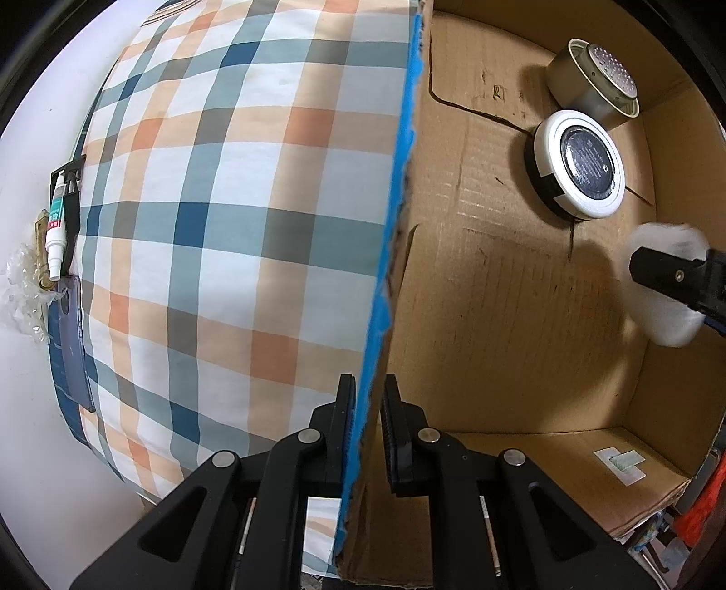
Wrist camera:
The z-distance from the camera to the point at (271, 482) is 5.5 centimeters.
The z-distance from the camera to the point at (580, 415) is 15.6 centimeters.
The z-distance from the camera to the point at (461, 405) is 15.8 centimeters.
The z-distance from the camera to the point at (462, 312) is 15.2 centimeters.
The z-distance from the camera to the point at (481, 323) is 15.2 centimeters.
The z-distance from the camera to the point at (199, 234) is 15.7 centimeters.
